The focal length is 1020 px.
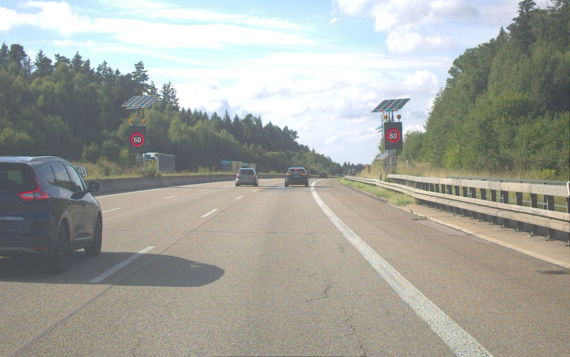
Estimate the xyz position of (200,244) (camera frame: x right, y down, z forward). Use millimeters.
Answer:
(-1617, 1350, 19869)

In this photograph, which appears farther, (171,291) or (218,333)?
(171,291)

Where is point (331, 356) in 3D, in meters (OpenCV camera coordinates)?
(0.40, 1.47, 8.32)

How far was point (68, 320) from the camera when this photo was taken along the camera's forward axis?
1003 centimetres

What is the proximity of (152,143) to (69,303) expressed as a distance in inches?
2672

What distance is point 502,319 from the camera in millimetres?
10497

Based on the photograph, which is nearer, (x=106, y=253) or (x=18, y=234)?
(x=18, y=234)

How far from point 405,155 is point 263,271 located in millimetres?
63571

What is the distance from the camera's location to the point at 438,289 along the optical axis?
1300 cm

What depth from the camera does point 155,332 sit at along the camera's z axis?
942 cm

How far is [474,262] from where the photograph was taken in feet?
55.0

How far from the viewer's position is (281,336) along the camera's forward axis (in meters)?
9.30

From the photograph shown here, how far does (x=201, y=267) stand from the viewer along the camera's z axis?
1560 centimetres

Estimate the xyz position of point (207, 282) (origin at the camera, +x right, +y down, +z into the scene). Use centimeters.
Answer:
(-101, 142, 1353)

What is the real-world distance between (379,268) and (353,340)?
6.55 metres

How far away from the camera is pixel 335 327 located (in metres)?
9.75

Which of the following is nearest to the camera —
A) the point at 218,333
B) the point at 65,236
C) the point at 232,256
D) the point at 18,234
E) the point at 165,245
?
the point at 218,333

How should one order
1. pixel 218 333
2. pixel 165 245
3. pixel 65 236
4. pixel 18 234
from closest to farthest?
pixel 218 333, pixel 18 234, pixel 65 236, pixel 165 245

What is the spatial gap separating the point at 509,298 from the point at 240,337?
4.36m

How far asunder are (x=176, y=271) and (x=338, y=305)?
4.23 metres

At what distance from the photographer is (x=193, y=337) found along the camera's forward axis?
30.0 ft

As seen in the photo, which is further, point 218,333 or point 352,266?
point 352,266

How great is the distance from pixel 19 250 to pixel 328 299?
147 inches
